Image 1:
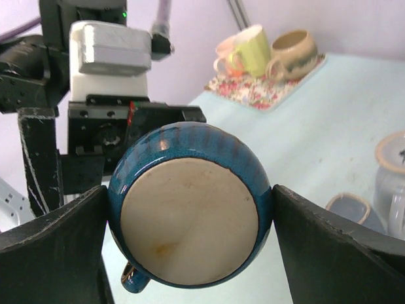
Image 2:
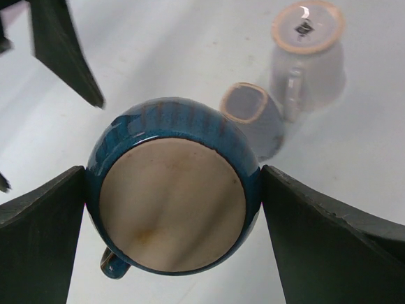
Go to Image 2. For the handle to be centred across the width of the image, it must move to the right.
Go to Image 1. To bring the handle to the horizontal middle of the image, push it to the right.
